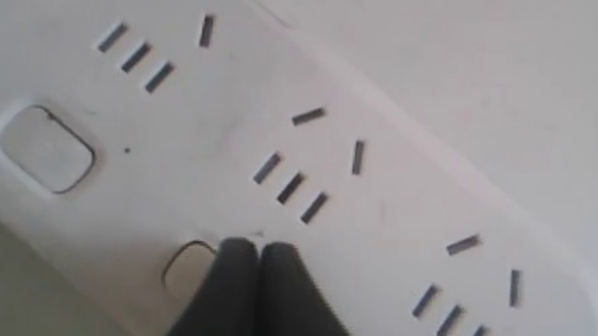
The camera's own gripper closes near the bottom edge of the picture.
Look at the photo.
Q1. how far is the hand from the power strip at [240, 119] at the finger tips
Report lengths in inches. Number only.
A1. 1.5

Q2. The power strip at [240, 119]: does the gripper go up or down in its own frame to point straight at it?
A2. up

